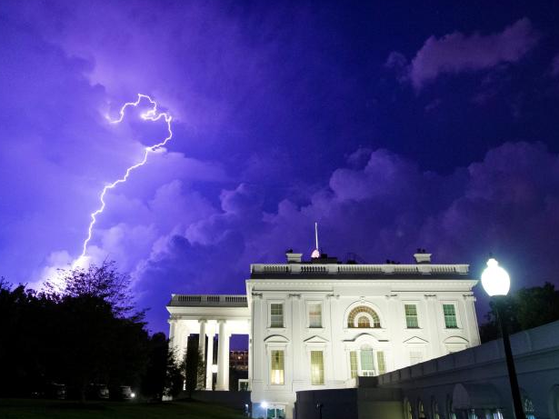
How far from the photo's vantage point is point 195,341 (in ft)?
194

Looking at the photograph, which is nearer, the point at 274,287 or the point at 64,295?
the point at 64,295

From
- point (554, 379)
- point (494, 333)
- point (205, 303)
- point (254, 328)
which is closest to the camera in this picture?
point (554, 379)

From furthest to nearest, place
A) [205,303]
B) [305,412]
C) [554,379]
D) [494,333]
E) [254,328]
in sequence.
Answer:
[494,333]
[205,303]
[254,328]
[305,412]
[554,379]

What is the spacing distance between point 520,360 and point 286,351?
27.8 meters

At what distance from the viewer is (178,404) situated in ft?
113

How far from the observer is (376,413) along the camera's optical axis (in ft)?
109

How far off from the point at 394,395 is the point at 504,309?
94.6 ft

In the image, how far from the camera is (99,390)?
42297mm

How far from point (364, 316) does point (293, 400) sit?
36.6 feet

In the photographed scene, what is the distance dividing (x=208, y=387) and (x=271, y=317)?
19476 millimetres

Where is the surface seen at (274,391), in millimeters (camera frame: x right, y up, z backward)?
(-507, -17482, -44908)

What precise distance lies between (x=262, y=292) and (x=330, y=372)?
10239 mm

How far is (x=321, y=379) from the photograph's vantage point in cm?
4591

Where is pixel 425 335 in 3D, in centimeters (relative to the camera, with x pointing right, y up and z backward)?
(1462, -1275, -4798)

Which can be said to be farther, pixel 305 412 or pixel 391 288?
pixel 391 288

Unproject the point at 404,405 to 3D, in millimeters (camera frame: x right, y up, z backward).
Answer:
(9102, -14500, -35188)

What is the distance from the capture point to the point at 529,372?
69.6 feet

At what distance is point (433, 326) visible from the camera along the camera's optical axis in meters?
48.5

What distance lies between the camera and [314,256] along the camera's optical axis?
58.3 meters

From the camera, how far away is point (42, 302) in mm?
24413

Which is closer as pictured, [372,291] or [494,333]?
[372,291]

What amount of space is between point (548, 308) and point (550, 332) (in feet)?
123
